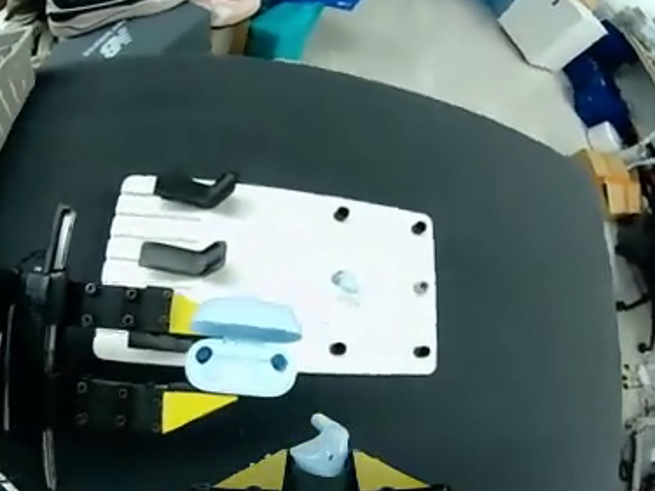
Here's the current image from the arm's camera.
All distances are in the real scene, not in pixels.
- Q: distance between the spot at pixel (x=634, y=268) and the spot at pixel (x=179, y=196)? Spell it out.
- Two hundred fifty-five centimetres.
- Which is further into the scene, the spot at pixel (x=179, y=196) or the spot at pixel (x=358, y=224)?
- The spot at pixel (x=358, y=224).
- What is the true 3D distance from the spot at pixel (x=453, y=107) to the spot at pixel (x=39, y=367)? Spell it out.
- Fifty-one centimetres.
